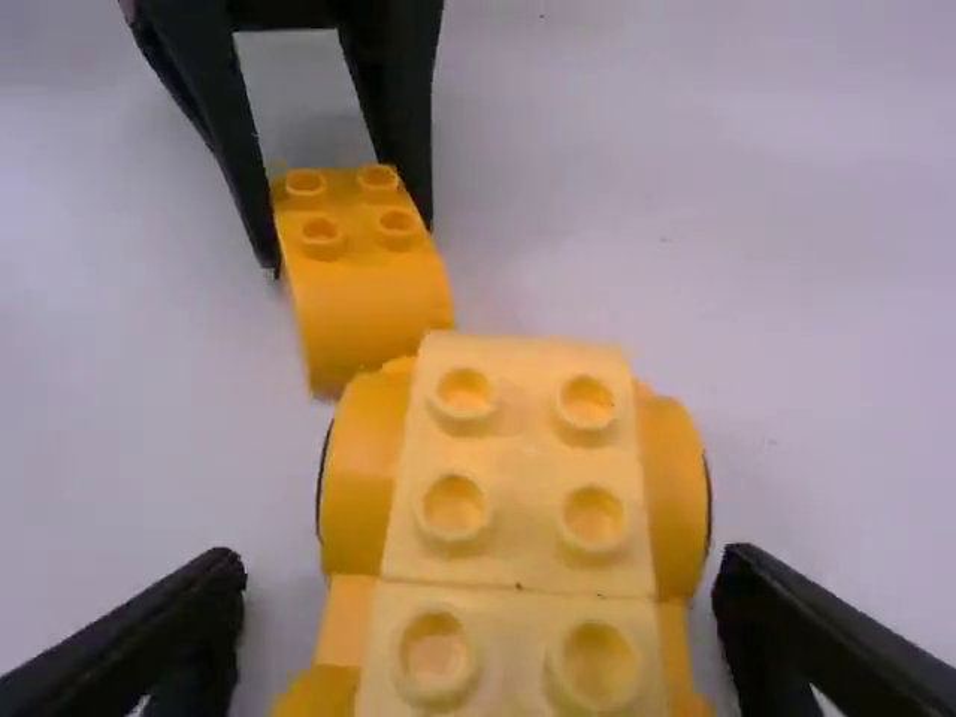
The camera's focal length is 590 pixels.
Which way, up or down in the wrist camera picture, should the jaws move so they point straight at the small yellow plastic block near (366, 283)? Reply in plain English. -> In the wrist camera image, pointing straight at the small yellow plastic block near (366, 283) requires the gripper to move up.
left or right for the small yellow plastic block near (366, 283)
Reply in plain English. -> With respect to the fingers, the small yellow plastic block near (366, 283) is located on the left.
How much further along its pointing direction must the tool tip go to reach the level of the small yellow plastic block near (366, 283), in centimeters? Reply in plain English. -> Depth-wise, along the approach, the small yellow plastic block near (366, 283) lies in front of the fingers by 4.5 cm.
